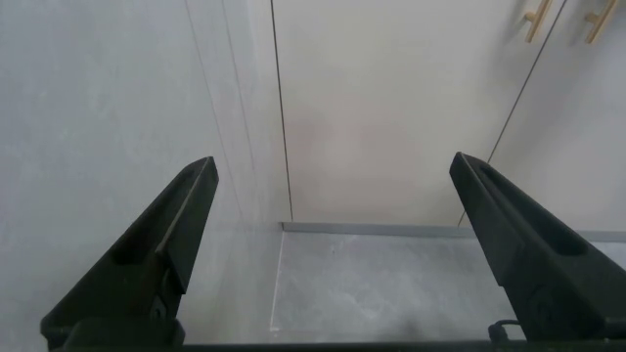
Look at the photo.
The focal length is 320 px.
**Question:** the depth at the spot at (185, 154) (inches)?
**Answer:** About 9.8in from the camera.

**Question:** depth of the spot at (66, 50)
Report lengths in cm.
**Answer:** I'd say 13.7cm.

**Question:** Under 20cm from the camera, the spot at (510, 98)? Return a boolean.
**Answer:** false

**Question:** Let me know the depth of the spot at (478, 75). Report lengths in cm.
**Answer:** 49.6cm from the camera.

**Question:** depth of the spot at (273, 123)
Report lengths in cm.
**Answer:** About 56.2cm from the camera.

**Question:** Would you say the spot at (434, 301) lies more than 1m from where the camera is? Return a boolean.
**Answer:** false

